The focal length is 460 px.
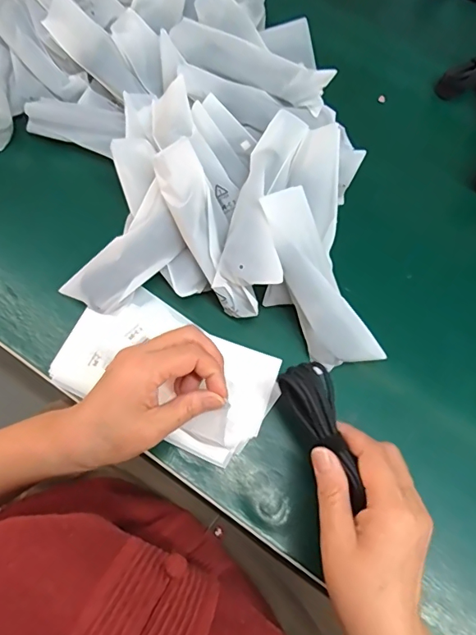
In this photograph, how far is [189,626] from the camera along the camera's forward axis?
220 millimetres

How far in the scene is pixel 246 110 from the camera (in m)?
0.419

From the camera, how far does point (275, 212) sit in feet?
1.164

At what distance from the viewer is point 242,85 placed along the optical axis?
41.5 cm

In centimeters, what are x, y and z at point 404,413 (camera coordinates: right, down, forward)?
(14.3, 8.3, 40.0)

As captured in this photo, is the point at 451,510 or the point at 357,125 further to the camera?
the point at 357,125

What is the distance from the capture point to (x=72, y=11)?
41.0 centimetres

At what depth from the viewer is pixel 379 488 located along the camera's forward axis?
287 millimetres

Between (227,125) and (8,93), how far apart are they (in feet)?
0.743

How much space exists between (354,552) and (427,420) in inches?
6.33

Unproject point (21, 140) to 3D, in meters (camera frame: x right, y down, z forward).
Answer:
(-0.218, -0.178, 0.466)

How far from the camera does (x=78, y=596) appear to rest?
206mm

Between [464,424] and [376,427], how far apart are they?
7.5cm

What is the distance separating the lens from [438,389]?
40.7 cm

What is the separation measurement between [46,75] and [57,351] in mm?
279

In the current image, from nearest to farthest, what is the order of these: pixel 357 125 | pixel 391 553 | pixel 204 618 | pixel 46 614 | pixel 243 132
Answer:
pixel 46 614, pixel 204 618, pixel 391 553, pixel 243 132, pixel 357 125

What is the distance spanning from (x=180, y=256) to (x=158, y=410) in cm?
14.1

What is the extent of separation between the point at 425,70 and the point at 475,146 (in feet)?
0.344

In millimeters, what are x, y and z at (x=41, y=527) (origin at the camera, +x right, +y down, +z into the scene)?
(-99, 106, 233)

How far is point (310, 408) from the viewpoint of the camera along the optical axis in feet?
1.059

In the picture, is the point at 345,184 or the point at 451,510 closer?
the point at 451,510

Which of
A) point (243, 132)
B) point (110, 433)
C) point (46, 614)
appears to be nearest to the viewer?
point (46, 614)

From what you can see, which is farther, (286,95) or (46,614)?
(286,95)
